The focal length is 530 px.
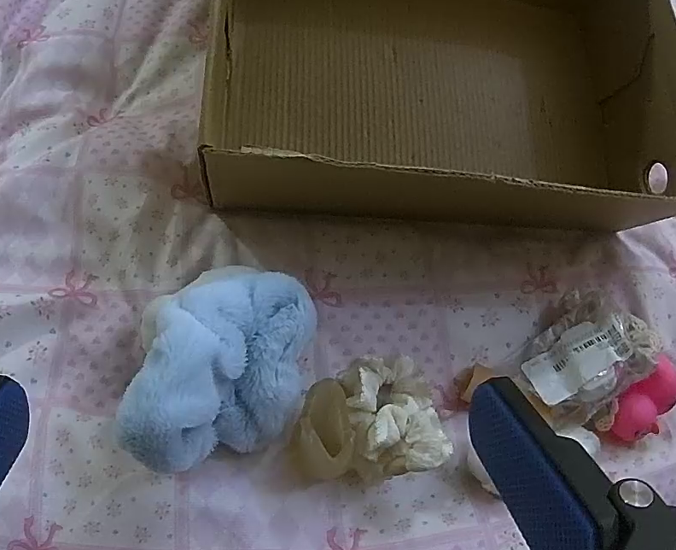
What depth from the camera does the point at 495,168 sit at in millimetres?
319

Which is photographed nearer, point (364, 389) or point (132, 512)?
point (132, 512)

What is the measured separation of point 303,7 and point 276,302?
213mm

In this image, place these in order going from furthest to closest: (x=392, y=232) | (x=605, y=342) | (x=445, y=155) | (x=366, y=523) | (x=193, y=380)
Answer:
(x=445, y=155) → (x=392, y=232) → (x=605, y=342) → (x=366, y=523) → (x=193, y=380)

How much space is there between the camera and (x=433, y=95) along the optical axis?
0.319 metres

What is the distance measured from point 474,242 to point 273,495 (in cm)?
17.5

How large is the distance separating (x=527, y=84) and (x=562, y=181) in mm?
71

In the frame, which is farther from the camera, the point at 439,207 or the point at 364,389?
the point at 439,207

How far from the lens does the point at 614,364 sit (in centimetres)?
22.9

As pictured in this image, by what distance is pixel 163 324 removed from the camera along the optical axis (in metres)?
0.176

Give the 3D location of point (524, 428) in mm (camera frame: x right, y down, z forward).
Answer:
(37, 30, 95)

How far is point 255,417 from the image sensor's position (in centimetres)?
20.1

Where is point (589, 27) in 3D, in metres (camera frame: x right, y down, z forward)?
(0.203, -0.181, 0.342)

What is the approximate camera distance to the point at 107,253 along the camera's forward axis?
0.245 m

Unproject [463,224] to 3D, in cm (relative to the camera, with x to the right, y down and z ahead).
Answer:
(7.4, -2.8, 30.0)

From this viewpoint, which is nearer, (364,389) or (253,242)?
(364,389)

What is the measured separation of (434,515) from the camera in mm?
215

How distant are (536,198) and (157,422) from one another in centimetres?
19.2

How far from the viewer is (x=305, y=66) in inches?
12.05

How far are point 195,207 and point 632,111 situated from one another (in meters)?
0.296

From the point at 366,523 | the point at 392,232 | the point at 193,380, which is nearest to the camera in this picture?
the point at 193,380

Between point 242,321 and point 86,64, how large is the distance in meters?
0.224

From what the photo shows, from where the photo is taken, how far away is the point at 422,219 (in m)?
0.294
